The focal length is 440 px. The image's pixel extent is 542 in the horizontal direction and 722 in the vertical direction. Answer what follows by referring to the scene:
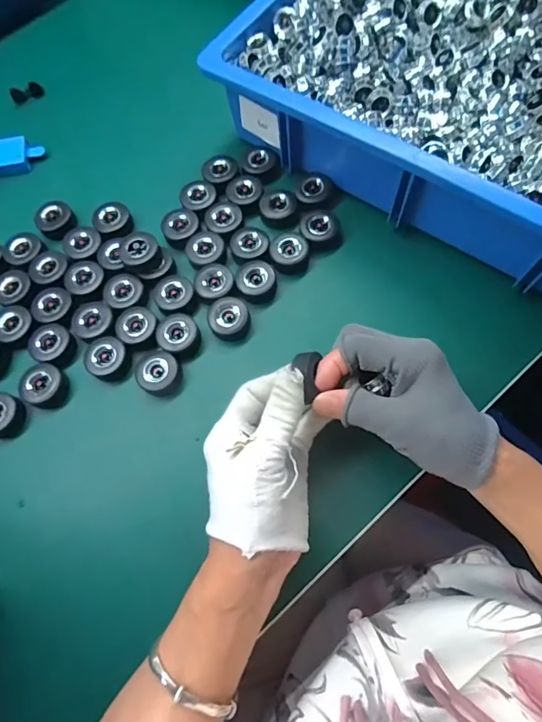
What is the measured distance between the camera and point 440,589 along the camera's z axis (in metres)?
0.43

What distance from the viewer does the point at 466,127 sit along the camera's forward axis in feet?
1.34

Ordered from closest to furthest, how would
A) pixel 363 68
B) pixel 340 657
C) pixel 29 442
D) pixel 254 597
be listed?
pixel 254 597
pixel 340 657
pixel 29 442
pixel 363 68

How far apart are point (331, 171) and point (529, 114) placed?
0.601 ft

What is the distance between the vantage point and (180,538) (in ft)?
1.22

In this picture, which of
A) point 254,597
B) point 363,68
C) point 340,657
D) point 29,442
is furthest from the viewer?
point 363,68

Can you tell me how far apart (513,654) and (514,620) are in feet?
0.22

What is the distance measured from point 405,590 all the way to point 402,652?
0.10 metres

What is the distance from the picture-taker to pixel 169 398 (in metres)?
0.40

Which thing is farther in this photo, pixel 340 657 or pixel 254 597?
pixel 340 657

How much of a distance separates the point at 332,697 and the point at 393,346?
26.1 cm

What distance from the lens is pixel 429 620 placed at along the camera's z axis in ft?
1.18

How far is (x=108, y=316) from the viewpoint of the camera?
1.327 feet

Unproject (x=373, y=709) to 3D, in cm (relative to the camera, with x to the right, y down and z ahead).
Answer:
(7.3, 24.7, 31.4)

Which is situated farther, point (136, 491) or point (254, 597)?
point (136, 491)

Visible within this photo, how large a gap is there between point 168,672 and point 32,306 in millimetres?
321

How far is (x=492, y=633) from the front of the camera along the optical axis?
34.0 cm

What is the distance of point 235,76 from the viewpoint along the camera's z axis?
392mm

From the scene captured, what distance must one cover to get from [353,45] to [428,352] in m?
0.32

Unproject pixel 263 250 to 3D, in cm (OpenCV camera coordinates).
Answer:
(-0.7, -10.5, 42.0)

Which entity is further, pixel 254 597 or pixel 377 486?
pixel 377 486

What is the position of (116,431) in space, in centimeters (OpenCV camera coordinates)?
(-13.6, 6.2, 39.0)

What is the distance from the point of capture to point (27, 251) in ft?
1.43
